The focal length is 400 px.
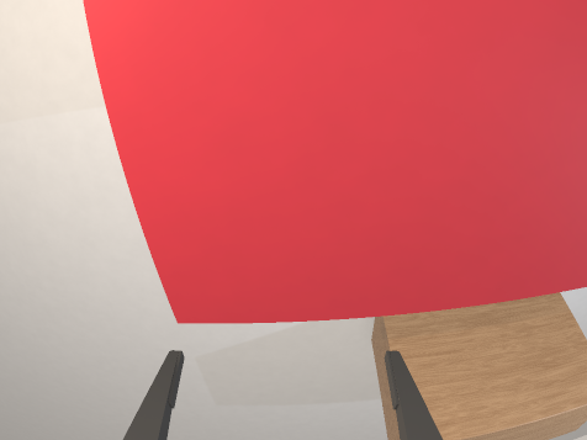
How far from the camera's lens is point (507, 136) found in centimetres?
40.2

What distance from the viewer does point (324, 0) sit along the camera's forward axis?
0.318m

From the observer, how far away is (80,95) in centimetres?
102.8

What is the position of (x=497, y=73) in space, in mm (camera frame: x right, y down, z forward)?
(213, -150, 357)

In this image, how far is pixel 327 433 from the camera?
8.078 ft

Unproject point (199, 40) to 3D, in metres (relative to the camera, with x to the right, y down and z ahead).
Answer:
(-0.088, -0.167, 0.338)

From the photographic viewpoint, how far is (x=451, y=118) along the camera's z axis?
0.391 meters

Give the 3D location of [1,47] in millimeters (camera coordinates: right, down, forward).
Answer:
(-893, -513, 907)

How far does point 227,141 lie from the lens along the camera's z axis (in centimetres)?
40.4

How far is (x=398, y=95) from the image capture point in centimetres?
37.5

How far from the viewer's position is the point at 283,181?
1.432ft

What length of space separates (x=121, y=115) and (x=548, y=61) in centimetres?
46.2

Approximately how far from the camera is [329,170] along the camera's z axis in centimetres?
42.9
